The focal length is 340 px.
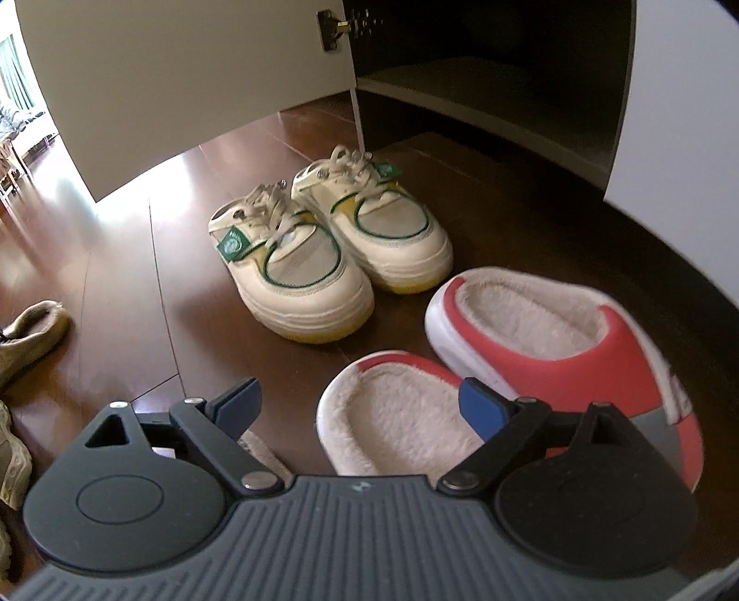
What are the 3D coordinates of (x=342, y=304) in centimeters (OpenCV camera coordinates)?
(-1.4, 0.2, 27.2)

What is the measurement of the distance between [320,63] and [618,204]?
0.402m

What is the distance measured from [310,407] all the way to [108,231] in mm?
593

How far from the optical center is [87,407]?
30.2 cm

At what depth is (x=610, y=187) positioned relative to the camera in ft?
0.689

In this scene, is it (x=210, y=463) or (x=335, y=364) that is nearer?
(x=210, y=463)

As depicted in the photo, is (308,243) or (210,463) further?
(308,243)

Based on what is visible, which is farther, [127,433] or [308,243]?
[308,243]

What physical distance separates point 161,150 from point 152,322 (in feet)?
0.783

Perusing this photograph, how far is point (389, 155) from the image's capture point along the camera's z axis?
535 millimetres

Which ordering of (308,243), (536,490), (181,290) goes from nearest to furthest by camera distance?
1. (536,490)
2. (308,243)
3. (181,290)

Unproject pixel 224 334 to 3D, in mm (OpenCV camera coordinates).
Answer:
(-144, 34, 344)

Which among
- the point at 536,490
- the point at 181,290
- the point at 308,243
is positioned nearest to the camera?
the point at 536,490

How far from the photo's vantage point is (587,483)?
0.049m

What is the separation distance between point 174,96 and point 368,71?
283 millimetres

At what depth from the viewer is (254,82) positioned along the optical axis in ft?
1.242

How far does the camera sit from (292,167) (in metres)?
0.563

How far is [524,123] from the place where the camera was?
0.277 m

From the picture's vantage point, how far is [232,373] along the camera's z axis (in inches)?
12.32

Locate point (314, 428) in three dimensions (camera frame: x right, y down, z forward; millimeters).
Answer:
(-39, 104, 271)

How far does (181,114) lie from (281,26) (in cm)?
17.8

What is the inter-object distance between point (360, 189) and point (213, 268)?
21.8 cm

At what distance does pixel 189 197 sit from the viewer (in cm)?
55.9
